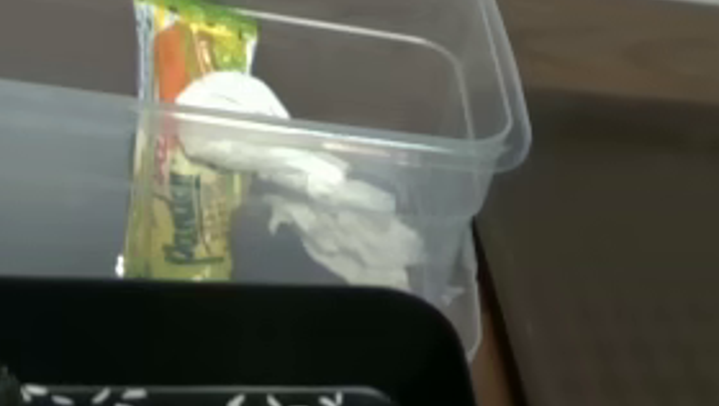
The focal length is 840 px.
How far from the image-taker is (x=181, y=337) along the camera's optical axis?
278mm

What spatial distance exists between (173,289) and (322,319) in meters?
0.049

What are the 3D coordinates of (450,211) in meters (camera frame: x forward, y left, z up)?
(0.274, -0.030, -0.002)

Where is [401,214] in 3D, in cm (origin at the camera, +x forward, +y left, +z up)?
(27.6, -1.4, -0.3)

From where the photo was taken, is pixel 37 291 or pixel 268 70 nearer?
pixel 37 291

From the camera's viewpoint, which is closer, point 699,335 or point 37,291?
point 37,291

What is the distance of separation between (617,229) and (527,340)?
9.3cm

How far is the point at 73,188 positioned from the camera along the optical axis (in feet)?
0.889

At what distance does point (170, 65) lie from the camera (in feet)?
1.106

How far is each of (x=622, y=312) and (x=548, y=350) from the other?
0.142 feet

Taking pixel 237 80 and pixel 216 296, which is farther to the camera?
pixel 237 80

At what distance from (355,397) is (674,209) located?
8.05 inches

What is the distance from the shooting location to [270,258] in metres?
0.292

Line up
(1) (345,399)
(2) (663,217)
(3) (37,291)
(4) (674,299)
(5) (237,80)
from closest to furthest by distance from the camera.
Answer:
(3) (37,291) < (1) (345,399) < (5) (237,80) < (4) (674,299) < (2) (663,217)

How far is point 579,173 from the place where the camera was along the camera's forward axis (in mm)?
421

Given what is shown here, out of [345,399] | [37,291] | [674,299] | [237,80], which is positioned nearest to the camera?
[37,291]

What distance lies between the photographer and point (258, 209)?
274 millimetres

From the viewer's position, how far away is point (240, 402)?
286 mm

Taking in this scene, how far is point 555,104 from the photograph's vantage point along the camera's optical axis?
453 millimetres

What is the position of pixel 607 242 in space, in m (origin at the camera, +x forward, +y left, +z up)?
(0.382, -0.114, -0.018)

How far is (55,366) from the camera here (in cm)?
27.8

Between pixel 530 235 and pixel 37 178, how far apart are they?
21.2cm

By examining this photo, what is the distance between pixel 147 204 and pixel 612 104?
0.941ft
